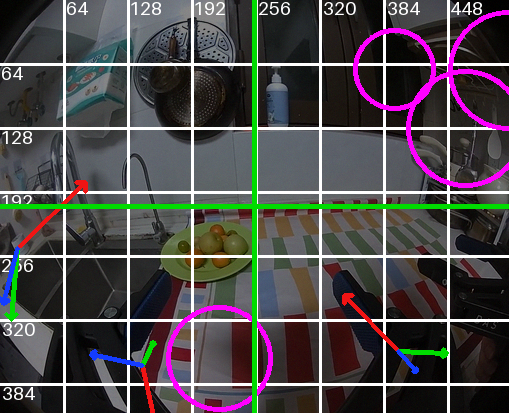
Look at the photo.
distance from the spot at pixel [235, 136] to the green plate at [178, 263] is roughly 348 mm
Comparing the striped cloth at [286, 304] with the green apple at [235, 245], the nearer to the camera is the striped cloth.
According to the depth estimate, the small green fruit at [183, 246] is 422 mm from the camera.
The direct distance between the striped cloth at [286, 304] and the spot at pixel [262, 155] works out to 385 mm.
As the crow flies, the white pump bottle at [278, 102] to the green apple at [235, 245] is 383 mm.
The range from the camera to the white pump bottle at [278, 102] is 454 mm.
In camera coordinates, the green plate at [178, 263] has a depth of 388 mm.
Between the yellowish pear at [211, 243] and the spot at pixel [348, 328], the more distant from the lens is the yellowish pear at [211, 243].
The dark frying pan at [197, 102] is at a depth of 401 mm.
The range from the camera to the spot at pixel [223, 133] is 484 mm.
